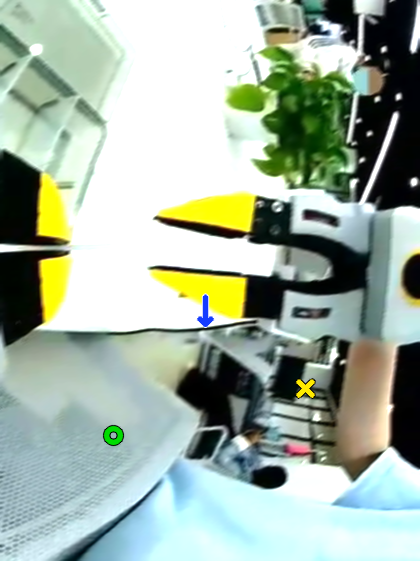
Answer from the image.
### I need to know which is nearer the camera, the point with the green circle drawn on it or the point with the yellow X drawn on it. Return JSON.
{"estimate": "point with the green circle drawn on it"}

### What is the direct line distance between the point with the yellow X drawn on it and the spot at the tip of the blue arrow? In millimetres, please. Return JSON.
{"estimate_mm": 5730}

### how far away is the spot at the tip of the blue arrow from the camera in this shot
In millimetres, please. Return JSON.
{"estimate_mm": 714}

